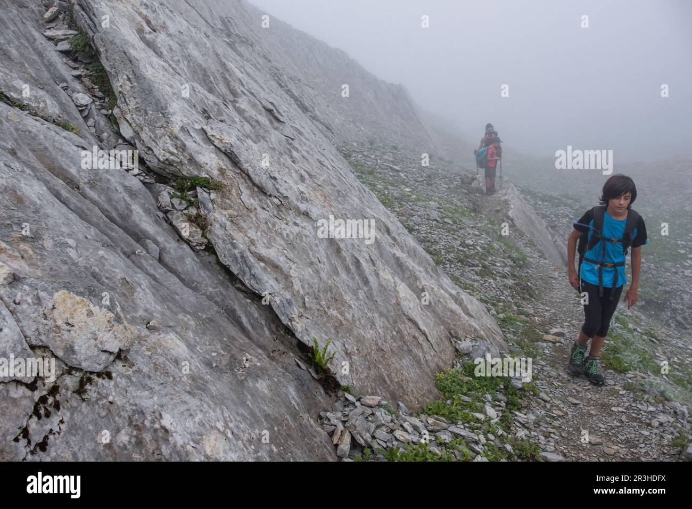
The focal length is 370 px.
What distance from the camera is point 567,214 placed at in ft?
91.7

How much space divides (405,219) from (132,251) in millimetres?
13173

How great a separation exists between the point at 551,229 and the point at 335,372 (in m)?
23.3

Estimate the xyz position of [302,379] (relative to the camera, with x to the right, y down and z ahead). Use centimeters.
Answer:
(-70, 202, 593)

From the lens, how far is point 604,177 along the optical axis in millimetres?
44500

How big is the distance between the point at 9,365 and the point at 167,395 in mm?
1471

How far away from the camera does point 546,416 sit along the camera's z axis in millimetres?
7516

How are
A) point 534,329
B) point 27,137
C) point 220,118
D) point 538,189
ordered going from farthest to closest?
point 538,189
point 534,329
point 220,118
point 27,137

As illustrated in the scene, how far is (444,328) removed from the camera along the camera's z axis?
9359 millimetres

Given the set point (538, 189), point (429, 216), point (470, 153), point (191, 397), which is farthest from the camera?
point (470, 153)

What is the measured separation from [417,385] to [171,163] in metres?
6.51

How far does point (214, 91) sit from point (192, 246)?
19.7 feet

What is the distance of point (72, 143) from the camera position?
6.23 metres

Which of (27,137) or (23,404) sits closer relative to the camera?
(23,404)

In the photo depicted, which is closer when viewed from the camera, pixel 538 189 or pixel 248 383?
pixel 248 383

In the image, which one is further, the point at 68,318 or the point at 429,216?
the point at 429,216

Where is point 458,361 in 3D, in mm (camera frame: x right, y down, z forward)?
(2691, 2551, 8773)

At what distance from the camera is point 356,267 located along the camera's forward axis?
8.51m

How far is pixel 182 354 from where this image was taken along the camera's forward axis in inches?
185

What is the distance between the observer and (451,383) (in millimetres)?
7887

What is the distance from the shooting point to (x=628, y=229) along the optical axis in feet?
23.9

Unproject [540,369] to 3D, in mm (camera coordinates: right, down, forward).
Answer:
(4864, 2876, 9203)

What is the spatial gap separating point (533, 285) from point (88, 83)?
15.2 m
